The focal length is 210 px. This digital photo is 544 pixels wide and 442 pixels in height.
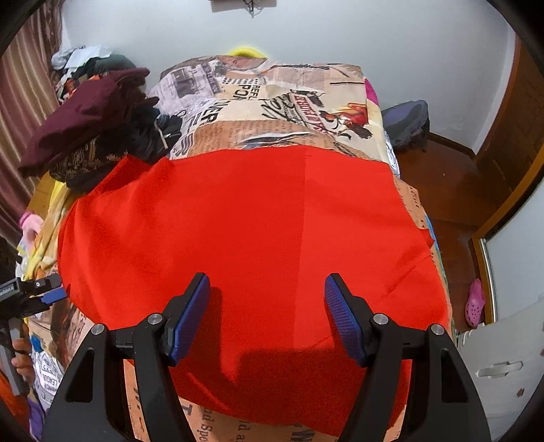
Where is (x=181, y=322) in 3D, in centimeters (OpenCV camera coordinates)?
(-3.3, 3.7, 7.1)

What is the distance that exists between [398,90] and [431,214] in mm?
936

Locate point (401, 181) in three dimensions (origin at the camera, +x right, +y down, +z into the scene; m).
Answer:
(0.223, -0.073, 0.288)

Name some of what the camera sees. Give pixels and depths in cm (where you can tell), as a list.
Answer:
- newspaper-print bedsheet (272, 98)
- pink clog (475, 302)
- maroon garment (85, 112)
- dark backpack (406, 122): 98.3 cm

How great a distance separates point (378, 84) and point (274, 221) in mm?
1551

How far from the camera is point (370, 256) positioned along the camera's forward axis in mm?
154

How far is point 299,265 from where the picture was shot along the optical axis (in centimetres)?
15.3

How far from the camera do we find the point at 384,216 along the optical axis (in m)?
0.19

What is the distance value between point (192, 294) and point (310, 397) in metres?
0.09

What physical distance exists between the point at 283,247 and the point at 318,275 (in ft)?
0.12

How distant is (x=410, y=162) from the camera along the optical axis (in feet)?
3.63

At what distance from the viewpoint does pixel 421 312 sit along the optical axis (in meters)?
0.11

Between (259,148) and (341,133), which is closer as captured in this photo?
(259,148)

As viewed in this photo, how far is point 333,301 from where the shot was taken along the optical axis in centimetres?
9.9

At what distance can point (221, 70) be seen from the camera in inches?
22.13

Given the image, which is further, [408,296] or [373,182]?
[373,182]

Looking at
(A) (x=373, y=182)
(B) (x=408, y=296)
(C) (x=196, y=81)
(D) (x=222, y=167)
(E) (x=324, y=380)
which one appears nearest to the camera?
(E) (x=324, y=380)

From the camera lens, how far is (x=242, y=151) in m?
0.29
